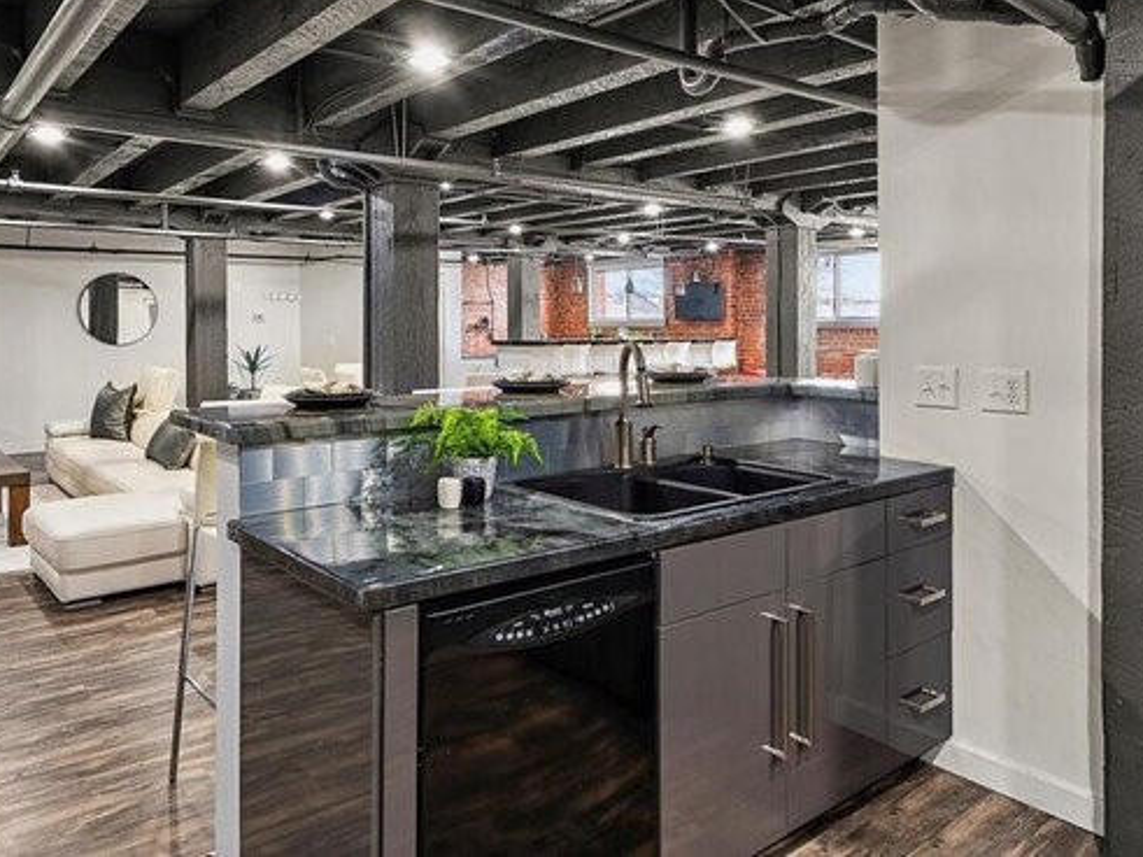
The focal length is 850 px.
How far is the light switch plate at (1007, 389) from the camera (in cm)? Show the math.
Edge pixels: (980, 391), (1029, 391)
True size ~ 14.5 cm
Apparent size = 1029 - 980 = 49 px
Depth = focal length * true size / apparent size = 850 * 14.5 / 49 = 251.5 cm
